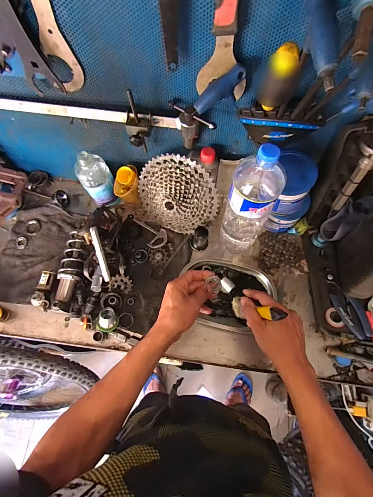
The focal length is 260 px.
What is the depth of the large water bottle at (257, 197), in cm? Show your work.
Opposite edges: (276, 146), (223, 247)
Real size ≈ 22.9 cm
Size in the image = √((276 - 223)² + (247 - 146)²) = 114 px
Depth = focal length × real size / size in the image = 260 × 22.9 / 114 = 52.2 cm
